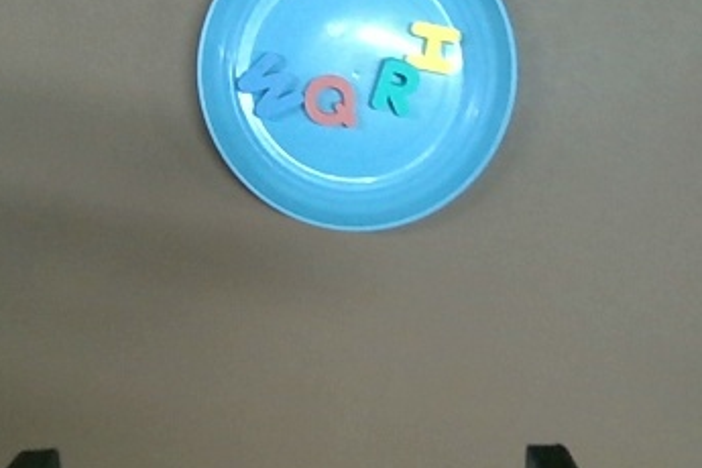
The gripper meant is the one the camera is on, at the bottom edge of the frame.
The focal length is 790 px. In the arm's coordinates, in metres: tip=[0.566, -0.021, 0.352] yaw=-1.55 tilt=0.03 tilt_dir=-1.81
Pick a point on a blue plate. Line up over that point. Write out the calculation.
Blue plate: pixel (359, 45)
Going straight down, the gripper lands at: (311, 198)
Error right in the picture ≈ 0.031 m
Error up in the picture ≈ 0.096 m
Picture right, in the arm's axes = (cos(yaw), sin(yaw)) = (cos(-1.55), sin(-1.55)) = (0.021, -1.000)
Picture up, in the arm's axes = (-sin(yaw), cos(yaw)) = (1.000, 0.021)
Move = error right × picture right + error up × picture up = 0.031 × (0.021, -1.000) + 0.096 × (1.000, 0.021) = (0.097, -0.029) m
Target = tip + move = (0.566, -0.021) + (0.097, -0.029) = (0.663, -0.050) m
Distance to move = √(0.097² + (-0.029)²) = 0.101 m
Lined up already (within 0.02 m)? 0.101 ≥ 0.02, so no
